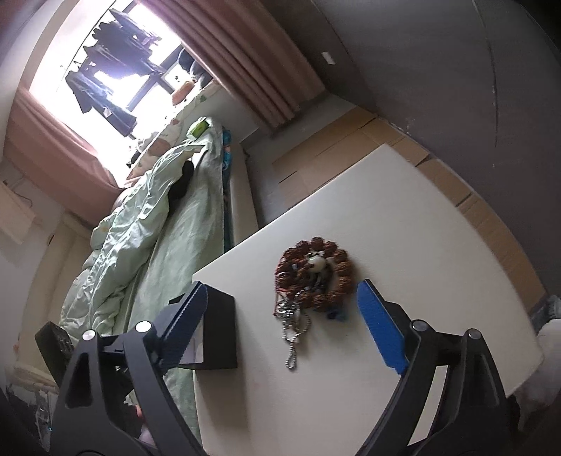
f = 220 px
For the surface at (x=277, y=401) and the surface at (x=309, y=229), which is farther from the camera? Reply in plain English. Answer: Of the surface at (x=277, y=401) and the surface at (x=309, y=229), the one farther from the camera is the surface at (x=309, y=229).
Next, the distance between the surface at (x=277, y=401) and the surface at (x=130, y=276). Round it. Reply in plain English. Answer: Straight-line distance, the surface at (x=277, y=401) to the surface at (x=130, y=276): 0.75 m.
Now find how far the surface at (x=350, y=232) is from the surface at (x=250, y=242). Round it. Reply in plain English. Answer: Going straight from the surface at (x=250, y=242) to the surface at (x=350, y=232) covers 0.18 m.
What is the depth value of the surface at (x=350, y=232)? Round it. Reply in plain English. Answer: In this image, the depth of the surface at (x=350, y=232) is roughly 0.26 m.
